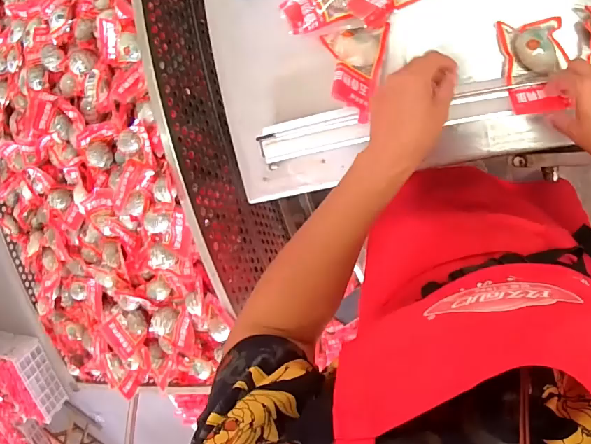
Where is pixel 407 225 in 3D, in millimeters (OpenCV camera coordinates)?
(154, 5, 578)

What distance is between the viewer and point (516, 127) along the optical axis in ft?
1.583

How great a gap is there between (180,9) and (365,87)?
1.469 ft

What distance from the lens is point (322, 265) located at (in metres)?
0.382

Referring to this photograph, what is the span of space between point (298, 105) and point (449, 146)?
0.696 feet

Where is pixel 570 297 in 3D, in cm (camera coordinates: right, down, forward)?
(18.4, 5.4, 24.7)

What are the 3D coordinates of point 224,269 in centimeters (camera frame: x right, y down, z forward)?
(-12.5, 8.1, 74.2)

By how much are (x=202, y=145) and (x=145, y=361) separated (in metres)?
0.490

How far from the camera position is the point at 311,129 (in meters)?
0.529

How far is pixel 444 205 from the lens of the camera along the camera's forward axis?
1.986 feet

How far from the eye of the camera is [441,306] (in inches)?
11.30

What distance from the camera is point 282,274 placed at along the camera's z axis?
39.5 centimetres

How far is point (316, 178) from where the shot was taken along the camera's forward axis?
0.587 m

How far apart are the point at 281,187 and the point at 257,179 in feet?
0.125

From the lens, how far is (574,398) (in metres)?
0.198

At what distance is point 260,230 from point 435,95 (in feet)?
1.838

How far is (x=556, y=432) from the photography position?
0.178 metres
